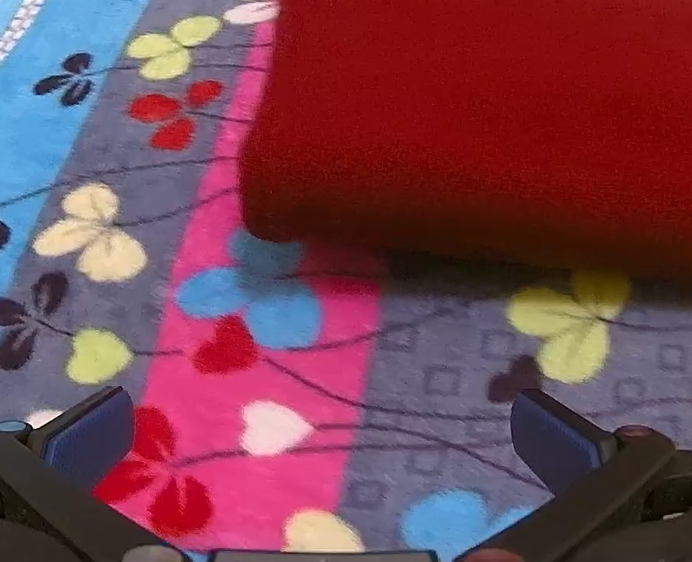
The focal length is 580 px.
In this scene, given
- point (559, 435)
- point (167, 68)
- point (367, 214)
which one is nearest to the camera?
point (559, 435)

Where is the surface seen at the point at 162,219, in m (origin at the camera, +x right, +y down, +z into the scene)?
(-0.104, -0.034, 0.316)

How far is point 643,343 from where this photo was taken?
0.285 metres

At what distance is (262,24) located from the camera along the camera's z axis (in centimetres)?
38.2

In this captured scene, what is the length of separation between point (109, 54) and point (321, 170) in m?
0.224

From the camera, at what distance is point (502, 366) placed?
0.285 metres

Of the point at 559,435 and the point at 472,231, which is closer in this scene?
the point at 559,435

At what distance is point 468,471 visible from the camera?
268mm

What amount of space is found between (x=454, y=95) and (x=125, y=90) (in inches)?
8.64

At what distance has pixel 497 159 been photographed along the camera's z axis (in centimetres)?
26.8

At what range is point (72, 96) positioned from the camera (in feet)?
1.170

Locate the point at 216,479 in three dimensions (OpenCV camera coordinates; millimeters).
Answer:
(-63, 98, 267)

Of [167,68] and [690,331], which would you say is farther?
[167,68]

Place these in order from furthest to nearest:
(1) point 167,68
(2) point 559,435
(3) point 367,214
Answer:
1. (1) point 167,68
2. (3) point 367,214
3. (2) point 559,435

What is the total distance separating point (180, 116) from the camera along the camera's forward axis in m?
0.346

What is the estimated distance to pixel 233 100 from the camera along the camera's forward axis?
1.152ft

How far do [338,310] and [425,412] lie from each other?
0.068 metres

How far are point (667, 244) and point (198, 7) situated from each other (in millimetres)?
357

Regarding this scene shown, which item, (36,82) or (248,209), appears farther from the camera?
(36,82)

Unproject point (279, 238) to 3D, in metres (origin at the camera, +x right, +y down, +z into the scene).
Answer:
(-0.033, -0.021, 0.284)

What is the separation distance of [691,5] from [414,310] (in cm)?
32.3

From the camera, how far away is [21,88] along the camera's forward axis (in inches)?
14.27

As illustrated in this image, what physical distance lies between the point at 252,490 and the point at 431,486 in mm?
86
